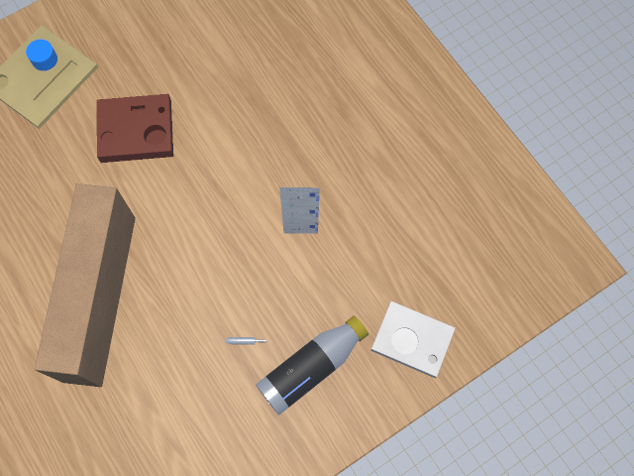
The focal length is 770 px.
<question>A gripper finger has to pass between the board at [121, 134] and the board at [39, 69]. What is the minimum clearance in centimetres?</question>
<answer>4.3</answer>
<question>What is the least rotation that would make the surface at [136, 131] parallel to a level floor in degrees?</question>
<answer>0</answer>
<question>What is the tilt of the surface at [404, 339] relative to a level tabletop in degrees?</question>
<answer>0</answer>
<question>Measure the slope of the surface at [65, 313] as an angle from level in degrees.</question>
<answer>0</answer>
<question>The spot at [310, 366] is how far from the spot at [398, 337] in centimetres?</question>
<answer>12.3</answer>
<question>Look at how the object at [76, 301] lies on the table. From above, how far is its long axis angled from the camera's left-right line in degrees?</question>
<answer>84</answer>
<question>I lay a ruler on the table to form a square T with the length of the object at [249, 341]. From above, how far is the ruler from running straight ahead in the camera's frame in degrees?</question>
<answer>0</answer>
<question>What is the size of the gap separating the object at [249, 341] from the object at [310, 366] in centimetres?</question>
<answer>3.9</answer>
